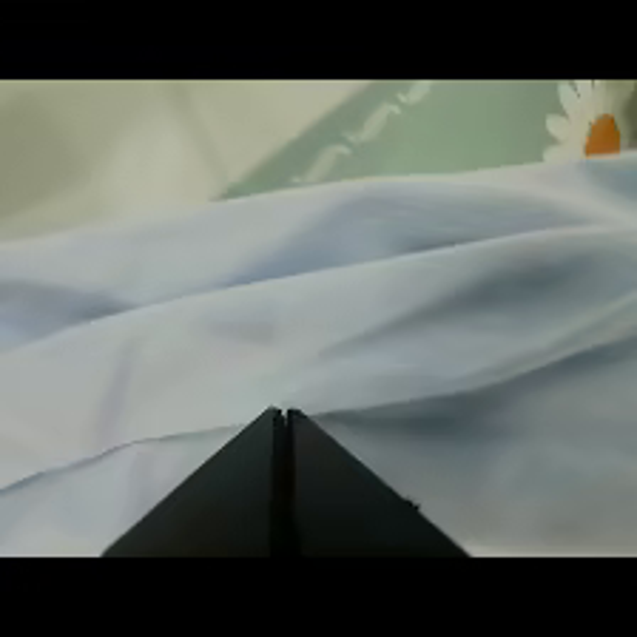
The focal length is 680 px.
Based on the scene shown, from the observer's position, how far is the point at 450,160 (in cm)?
35.4

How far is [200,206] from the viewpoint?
0.27 m

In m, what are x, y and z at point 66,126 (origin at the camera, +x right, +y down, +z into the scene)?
(-0.080, -0.071, 0.238)

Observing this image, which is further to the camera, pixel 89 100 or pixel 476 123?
pixel 476 123

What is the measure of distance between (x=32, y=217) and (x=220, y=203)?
73 millimetres

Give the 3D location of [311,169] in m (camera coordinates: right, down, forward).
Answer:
(0.006, -0.071, 0.302)

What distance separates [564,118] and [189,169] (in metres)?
0.25

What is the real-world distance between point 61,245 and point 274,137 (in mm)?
101

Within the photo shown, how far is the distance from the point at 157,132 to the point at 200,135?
0.059 feet

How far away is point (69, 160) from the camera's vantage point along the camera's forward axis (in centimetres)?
24.0

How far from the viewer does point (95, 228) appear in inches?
9.77

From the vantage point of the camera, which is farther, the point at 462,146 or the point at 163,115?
the point at 462,146

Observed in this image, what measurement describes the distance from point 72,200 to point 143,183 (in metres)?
0.03

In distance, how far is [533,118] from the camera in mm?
388

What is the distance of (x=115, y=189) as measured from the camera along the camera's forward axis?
0.25 meters

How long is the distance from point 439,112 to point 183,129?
143 mm

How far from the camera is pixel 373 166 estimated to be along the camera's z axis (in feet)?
1.06

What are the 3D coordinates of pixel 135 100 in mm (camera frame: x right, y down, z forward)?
(-59, -84, 251)

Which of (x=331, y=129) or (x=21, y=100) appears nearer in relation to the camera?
(x=21, y=100)

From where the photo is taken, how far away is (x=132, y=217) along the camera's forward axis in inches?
10.12

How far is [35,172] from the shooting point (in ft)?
0.77
